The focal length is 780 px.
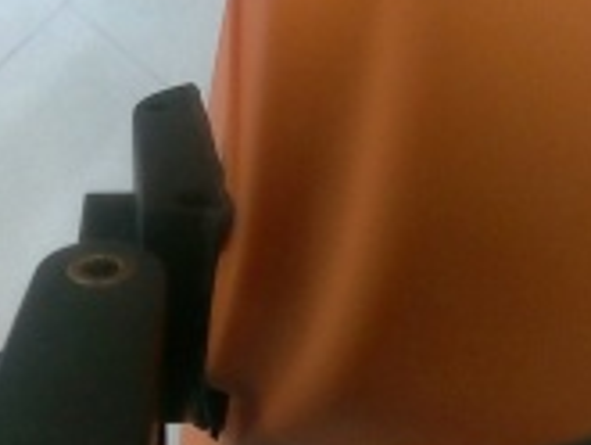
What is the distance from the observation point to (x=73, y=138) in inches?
10.15

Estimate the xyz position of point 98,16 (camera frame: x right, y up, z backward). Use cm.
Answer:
(-7.6, 8.0, -29.3)

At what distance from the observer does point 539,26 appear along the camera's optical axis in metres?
0.044

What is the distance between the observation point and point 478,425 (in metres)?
0.060

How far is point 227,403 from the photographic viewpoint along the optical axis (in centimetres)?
9.1

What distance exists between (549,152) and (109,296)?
1.72 inches

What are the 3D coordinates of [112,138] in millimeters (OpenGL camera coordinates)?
(-65, 30, -268)

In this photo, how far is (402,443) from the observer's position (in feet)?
0.208

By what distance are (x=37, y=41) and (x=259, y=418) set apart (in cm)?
22.5

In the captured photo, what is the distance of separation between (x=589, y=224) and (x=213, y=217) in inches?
1.75

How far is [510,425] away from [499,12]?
0.100ft

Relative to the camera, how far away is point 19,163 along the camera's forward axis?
239 millimetres

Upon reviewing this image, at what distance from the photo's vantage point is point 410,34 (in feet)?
0.149

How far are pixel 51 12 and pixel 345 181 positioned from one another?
25.7 cm

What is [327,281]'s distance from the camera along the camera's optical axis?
0.057 m

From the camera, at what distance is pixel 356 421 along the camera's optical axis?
0.063m

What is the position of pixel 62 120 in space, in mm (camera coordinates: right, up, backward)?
(-80, 35, -258)
